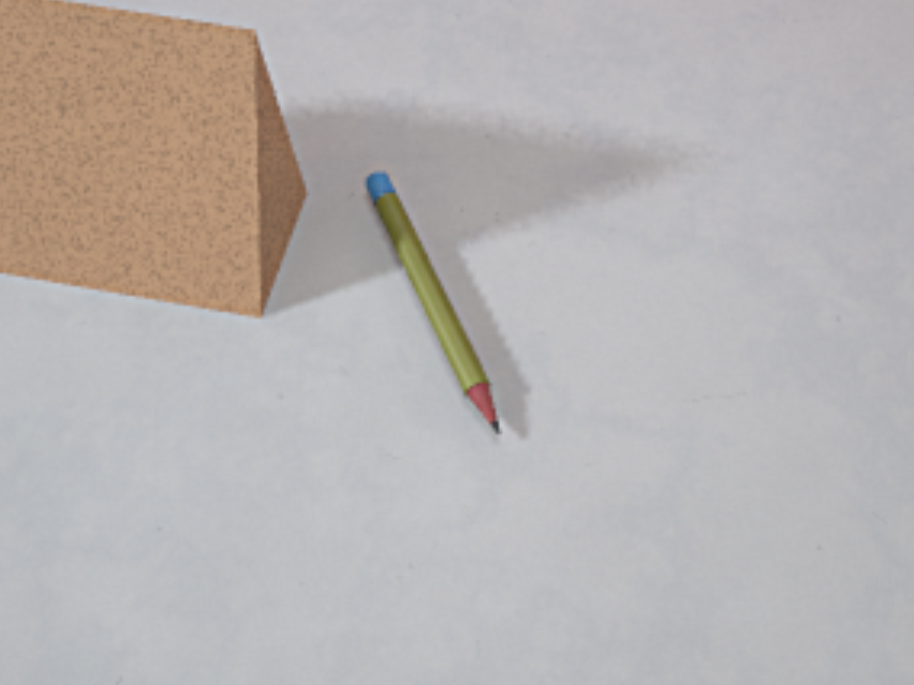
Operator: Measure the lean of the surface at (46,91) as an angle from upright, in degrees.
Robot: 34 deg.
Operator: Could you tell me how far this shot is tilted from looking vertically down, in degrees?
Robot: 29 deg.
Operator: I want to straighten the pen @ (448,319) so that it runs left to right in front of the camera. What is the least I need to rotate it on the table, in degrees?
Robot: 67 deg.
